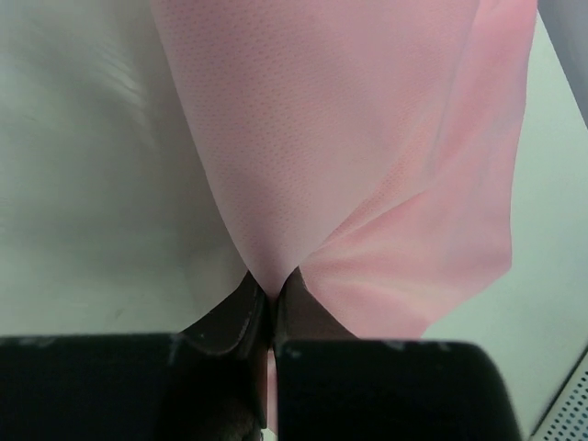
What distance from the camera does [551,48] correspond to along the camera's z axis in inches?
9.34

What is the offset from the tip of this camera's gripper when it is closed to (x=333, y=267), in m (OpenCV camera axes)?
(0.025, 0.004, 0.028)

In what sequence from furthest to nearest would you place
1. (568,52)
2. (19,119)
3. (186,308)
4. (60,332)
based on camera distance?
1. (568,52)
2. (186,308)
3. (60,332)
4. (19,119)

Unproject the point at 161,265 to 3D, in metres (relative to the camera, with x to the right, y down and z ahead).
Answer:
(-0.056, 0.017, 0.155)

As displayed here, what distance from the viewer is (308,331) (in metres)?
0.08

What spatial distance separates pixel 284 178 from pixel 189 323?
96 millimetres

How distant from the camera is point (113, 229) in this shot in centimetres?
14.0

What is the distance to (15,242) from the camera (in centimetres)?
12.5

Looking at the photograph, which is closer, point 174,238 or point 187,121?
point 187,121

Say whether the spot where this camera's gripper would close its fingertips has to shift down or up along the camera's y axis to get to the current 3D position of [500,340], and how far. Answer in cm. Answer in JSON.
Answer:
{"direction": "down", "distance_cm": 10.5}

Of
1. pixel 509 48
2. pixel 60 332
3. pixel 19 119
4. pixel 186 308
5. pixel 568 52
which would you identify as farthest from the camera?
pixel 568 52

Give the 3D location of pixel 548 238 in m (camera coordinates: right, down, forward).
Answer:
(0.250, 0.013, 0.349)

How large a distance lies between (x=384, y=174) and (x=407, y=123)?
0.03 metres

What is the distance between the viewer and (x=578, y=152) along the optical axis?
0.32 meters

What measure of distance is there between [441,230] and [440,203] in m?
0.02

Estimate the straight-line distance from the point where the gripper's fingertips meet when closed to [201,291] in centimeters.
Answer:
4.5

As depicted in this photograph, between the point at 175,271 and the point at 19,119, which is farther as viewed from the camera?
the point at 175,271

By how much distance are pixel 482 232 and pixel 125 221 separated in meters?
0.24

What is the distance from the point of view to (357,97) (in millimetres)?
135

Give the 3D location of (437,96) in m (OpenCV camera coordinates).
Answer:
(0.071, -0.062, 0.174)

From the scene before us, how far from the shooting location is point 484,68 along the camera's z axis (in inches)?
8.00

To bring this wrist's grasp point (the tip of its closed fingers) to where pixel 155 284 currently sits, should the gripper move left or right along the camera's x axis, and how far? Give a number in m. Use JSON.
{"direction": "left", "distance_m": 0.054}

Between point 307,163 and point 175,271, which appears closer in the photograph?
point 307,163

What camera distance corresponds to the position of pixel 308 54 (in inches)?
4.53

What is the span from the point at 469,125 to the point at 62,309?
0.23 m

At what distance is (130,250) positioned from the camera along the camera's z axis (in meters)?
0.15

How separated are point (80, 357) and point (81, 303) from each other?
13.1 cm
